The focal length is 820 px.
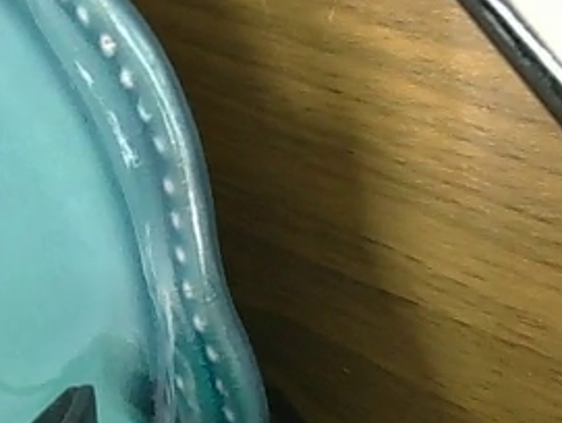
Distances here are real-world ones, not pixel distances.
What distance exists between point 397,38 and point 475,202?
0.023 meters

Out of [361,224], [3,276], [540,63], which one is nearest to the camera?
[540,63]

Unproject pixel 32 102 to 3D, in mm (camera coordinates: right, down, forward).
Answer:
(-45, -20, 146)

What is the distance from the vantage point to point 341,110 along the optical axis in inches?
4.64

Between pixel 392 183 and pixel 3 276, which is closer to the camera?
pixel 392 183

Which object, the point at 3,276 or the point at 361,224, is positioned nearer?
the point at 361,224

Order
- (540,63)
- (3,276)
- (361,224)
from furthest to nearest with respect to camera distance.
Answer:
1. (3,276)
2. (361,224)
3. (540,63)

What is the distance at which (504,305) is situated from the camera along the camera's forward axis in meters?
0.110

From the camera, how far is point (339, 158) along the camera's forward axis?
0.395ft

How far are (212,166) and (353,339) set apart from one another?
0.037 meters

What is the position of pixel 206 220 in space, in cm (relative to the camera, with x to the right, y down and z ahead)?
(-1.0, 0.1, 11.2)

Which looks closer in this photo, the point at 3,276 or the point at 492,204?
the point at 492,204

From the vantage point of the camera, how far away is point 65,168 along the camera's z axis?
14.7 centimetres

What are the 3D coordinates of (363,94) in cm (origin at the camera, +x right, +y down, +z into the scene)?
(1.1, -1.6, 11.5)

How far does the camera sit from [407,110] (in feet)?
0.364

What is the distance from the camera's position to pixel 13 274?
174 millimetres

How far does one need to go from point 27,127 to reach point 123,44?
5.0 centimetres

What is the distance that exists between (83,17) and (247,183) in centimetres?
3.8

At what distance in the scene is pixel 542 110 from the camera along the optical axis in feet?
0.326

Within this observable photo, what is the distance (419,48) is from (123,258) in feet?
0.214

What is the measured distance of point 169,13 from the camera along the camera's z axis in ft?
0.439

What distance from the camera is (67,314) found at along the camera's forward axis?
164mm
